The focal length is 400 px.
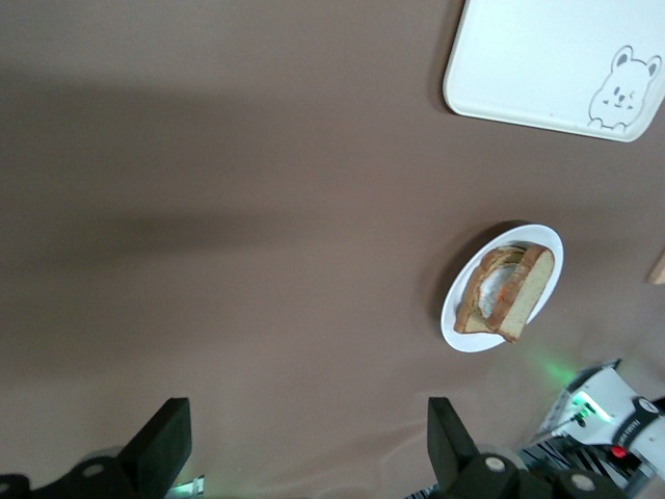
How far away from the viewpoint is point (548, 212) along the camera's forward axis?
0.59 metres

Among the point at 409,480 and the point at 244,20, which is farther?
the point at 409,480

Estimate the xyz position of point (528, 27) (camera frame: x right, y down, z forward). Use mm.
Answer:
(203, -239, 421)

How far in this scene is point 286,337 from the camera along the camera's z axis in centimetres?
49.2

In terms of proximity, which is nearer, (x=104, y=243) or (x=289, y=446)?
(x=104, y=243)

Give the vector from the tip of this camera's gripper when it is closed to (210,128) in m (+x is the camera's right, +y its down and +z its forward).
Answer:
(-0.096, -0.169, 0.176)

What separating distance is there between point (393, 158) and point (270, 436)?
16.50 inches

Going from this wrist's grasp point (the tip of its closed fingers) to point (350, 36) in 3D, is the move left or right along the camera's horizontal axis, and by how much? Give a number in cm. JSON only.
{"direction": "right", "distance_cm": 2.3}

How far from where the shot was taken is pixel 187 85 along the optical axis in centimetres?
31.8

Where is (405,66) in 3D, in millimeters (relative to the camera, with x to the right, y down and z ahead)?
(67, -182, 387)

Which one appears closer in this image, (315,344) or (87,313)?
(87,313)

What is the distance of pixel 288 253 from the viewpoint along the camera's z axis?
0.43 m

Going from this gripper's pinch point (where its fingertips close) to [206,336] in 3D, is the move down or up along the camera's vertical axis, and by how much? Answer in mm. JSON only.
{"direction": "down", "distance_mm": 28}

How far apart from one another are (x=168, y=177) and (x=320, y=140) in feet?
0.47

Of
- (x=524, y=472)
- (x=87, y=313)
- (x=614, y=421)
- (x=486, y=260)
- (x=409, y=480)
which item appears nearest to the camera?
(x=524, y=472)

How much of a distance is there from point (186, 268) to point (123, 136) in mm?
134

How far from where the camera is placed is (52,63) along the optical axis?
0.909ft

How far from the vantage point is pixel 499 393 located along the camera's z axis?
815 millimetres

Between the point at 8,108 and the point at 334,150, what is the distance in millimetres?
256

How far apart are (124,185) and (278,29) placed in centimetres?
18.1

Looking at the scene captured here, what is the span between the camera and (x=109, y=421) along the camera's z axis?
1.453 ft

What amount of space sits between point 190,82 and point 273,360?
32.8cm

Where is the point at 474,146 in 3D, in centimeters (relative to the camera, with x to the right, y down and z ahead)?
(16.3, -12.7, 47.2)

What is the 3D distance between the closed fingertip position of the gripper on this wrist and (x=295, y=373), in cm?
38.1

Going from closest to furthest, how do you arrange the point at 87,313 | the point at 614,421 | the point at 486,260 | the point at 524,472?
the point at 524,472 → the point at 87,313 → the point at 486,260 → the point at 614,421

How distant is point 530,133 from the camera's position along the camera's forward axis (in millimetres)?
499

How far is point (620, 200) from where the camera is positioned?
2.155 ft
